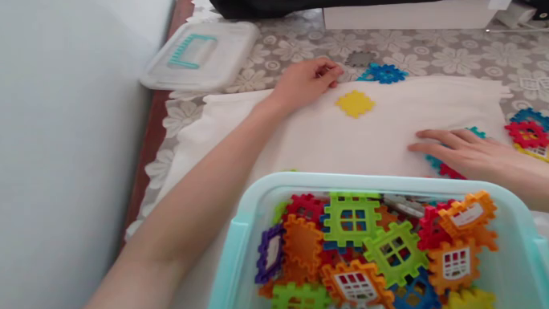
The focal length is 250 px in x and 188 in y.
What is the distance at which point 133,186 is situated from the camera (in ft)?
1.475

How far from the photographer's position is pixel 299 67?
361 mm

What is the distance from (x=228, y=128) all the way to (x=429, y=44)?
0.439 meters

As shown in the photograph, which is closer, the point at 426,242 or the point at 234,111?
the point at 426,242

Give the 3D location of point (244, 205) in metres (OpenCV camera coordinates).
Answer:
(-0.022, 0.052, 0.244)

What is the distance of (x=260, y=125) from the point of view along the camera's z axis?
357 millimetres

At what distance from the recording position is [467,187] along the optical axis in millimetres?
206

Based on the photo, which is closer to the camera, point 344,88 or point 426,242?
point 426,242

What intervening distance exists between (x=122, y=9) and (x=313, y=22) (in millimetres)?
371

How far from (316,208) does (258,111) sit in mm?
178

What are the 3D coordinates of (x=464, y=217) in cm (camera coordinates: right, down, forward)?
(16.6, 7.6, 22.1)

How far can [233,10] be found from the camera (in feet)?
1.603

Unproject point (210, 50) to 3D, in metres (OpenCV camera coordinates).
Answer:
(-0.135, -0.278, 0.509)

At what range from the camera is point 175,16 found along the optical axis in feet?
1.970

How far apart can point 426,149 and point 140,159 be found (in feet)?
1.389

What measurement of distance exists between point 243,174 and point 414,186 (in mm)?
216

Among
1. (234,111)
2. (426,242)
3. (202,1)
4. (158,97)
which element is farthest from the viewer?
(202,1)

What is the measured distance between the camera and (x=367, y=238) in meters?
0.239

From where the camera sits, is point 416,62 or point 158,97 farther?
point 158,97

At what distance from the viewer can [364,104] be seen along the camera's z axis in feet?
1.260

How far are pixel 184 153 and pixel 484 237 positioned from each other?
1.260ft

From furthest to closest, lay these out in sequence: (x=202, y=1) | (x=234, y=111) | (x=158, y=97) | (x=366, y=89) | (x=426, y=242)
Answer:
(x=202, y=1) → (x=158, y=97) → (x=234, y=111) → (x=366, y=89) → (x=426, y=242)

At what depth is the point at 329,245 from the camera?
259 millimetres
